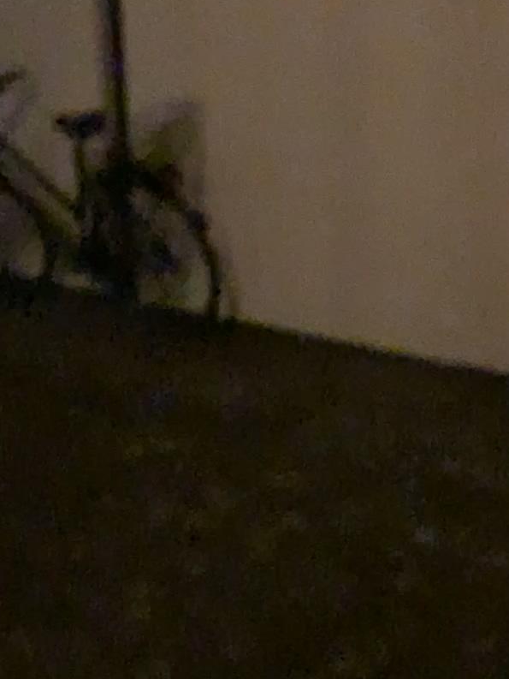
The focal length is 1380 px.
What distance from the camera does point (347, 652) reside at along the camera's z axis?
3.29 m

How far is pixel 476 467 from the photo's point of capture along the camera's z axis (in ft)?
14.2

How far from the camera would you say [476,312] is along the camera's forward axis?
4.93 metres

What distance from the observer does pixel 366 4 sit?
490cm

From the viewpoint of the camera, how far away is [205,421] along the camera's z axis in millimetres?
4937

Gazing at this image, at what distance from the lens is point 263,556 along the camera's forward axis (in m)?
3.85

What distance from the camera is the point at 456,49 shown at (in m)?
4.68
